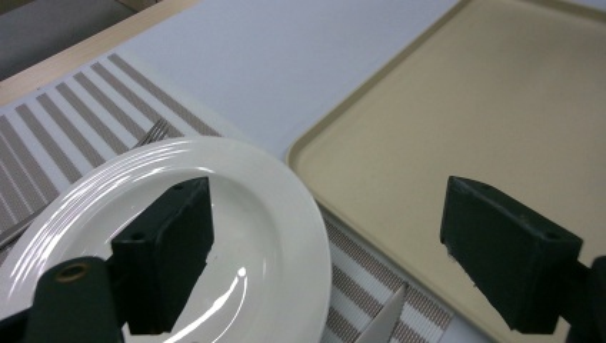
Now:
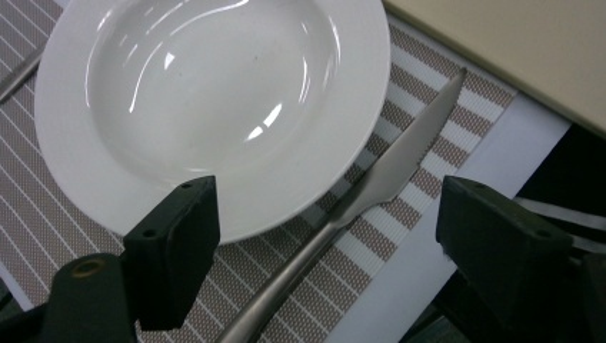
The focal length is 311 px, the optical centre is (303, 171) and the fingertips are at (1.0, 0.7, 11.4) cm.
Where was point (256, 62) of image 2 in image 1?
[215, 259]
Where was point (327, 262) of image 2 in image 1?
out of view
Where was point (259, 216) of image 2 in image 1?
out of view
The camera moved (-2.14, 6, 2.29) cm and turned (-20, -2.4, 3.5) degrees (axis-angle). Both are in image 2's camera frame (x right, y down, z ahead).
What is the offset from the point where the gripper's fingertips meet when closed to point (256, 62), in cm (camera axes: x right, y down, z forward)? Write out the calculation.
In image 1: (215, 259)
Lens distortion: small
Without the rotation = (215, 259) rotated by (20, 2.4, -3.5) degrees = (234, 152)
Disparity in y = 152 - 62 = 90 px
Pixels from centre = 152 - 171 = -19 px
Depth = (focal length × move down - pixels from centre × move ahead) / disparity = (311 × 6 - (-19) × 2.29) / 90 = (1866 - (-43.51)) / 90 = 1909.51 / 90 = 21.2 cm
Right of the camera = (x - centre x) × depth / focal length = (256 - 303) × 21.2 / 311 = -3.2 cm
Down from the camera = (y - centre y) × depth / focal length = (62 - 171) × 21.2 / 311 = -7.4 cm
Offset = (right, down, depth) - fingertips = (-3.2, -7.4, 21.2) - (1.0, 0.7, 11.4) = (-4.2, -8.1, 9.8) cm
Would closing now pinch that exact spot? no
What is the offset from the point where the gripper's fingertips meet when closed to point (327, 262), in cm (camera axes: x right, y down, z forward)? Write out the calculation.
In image 1: out of view, so can't triangulate
Estimated depth ≈ 17.9 cm
Right of the camera = (x - centre x) × depth / focal length = (327 - 303) × 17.9 / 311 = 1.4 cm
Down from the camera = (y - centre y) × depth / focal length = (262 - 171) × 17.9 / 311 = 5.2 cm
Offset = (right, down, depth) - fingertips = (1.4, 5.2, 17.9) - (1.0, 0.7, 11.4) = (0.4, 4.5, 6.5) cm
Would closing now pinch that exact spot? no
